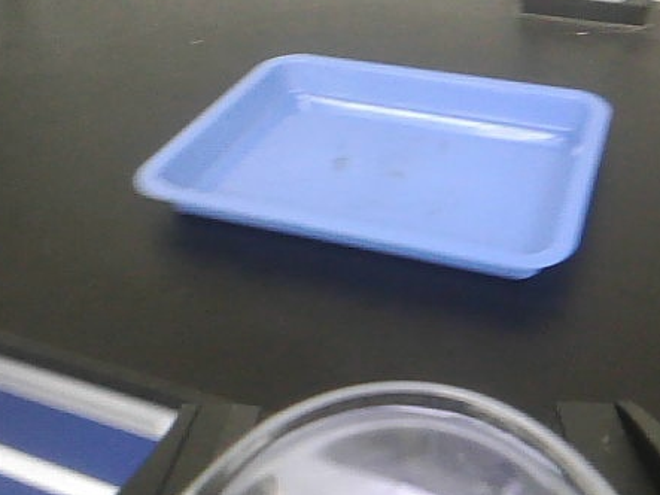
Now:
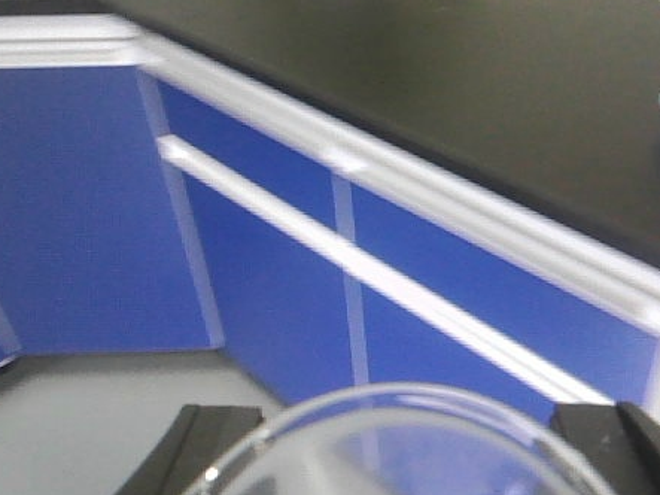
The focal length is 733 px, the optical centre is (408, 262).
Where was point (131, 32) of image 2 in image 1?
out of view
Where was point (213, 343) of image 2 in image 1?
out of view
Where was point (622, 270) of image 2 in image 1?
[95, 395]
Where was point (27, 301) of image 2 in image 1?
out of view
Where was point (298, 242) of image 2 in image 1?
out of view
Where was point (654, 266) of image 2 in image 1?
[116, 387]
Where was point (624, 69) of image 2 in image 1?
[124, 135]
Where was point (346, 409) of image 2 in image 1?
moved
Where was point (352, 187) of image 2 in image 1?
out of view
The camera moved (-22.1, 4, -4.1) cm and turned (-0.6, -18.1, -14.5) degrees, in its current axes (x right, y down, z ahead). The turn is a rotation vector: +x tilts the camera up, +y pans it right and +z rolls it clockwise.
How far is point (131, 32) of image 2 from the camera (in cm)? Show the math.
Same point in image 1: out of view, so can't triangulate
Depth ≈ 98.5 cm
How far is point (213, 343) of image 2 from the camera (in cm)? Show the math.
Same point in image 1: out of view, so can't triangulate
Depth ≈ 138.9 cm
